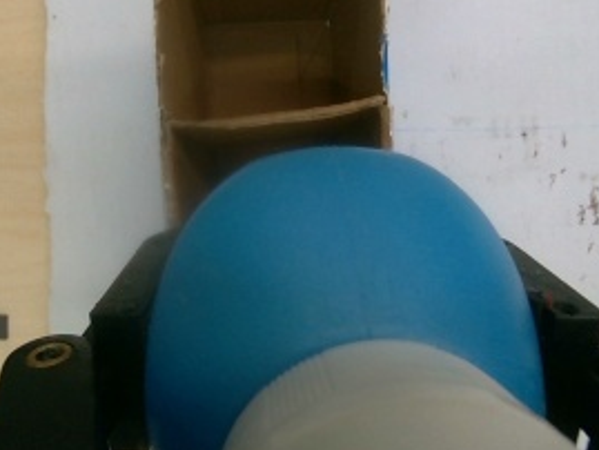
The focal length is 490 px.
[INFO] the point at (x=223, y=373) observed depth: 7 cm
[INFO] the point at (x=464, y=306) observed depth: 7 cm
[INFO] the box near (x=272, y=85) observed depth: 37 cm
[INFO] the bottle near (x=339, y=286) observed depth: 7 cm
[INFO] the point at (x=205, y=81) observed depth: 36 cm
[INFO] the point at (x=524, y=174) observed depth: 39 cm
